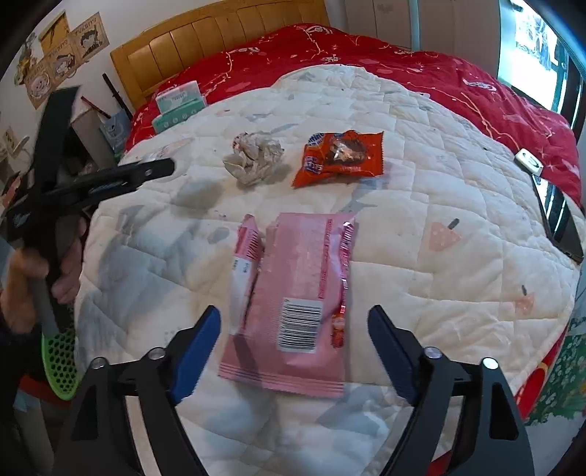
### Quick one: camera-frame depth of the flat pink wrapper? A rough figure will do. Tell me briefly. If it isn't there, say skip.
0.14 m, roughly.

